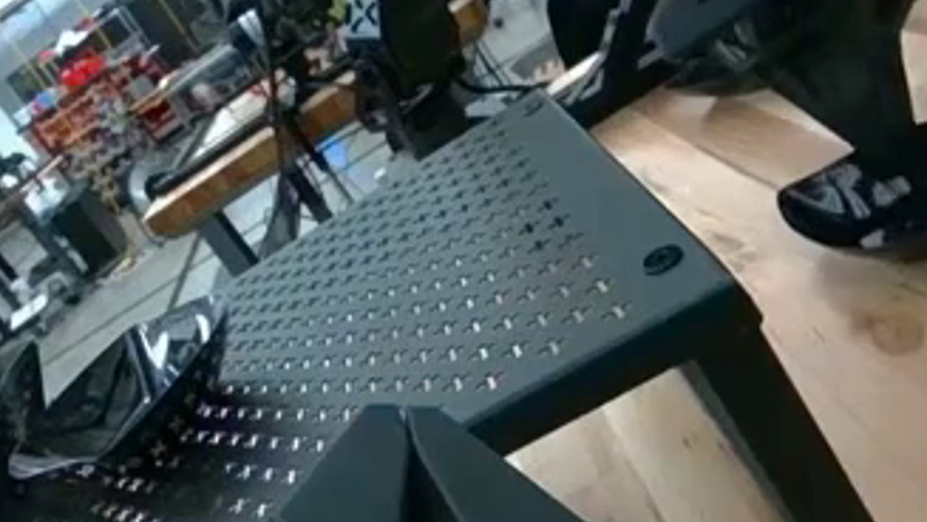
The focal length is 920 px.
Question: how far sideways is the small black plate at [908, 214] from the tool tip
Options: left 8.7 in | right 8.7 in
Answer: right 8.7 in

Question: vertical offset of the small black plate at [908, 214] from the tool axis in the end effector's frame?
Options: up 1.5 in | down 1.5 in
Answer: down 1.5 in

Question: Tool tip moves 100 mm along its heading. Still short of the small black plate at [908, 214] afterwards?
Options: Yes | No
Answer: Yes

